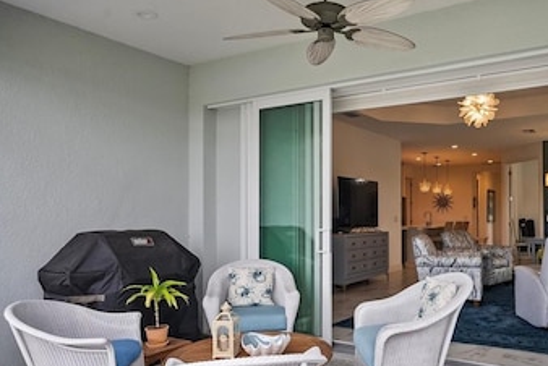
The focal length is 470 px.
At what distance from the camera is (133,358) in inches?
114

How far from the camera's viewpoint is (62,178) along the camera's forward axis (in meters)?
4.45

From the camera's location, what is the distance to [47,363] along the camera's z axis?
2.71 meters

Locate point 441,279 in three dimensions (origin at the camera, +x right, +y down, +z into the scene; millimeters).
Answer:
(1170, 673, 3075)

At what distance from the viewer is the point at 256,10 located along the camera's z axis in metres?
4.04

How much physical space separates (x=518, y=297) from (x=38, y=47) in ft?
17.9

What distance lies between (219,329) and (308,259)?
202cm

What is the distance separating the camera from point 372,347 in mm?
2868

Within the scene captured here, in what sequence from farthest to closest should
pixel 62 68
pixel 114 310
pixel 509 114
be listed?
pixel 509 114, pixel 62 68, pixel 114 310

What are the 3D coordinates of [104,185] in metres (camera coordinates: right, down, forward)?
(-1.55, 0.04, 4.75)

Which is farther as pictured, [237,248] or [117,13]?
[237,248]

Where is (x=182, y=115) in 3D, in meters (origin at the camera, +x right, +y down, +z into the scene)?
(-0.97, -0.72, 5.50)

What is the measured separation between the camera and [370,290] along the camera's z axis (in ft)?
24.6

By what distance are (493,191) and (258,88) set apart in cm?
979

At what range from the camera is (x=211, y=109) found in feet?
18.2

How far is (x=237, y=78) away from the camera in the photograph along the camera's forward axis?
5.14 metres

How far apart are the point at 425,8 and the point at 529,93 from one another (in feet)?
12.7

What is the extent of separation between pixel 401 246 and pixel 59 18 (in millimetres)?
8046

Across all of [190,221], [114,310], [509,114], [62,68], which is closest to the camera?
[114,310]

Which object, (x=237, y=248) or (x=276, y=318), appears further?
(x=237, y=248)

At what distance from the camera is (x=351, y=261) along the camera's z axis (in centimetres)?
744

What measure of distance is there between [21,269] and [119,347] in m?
1.64
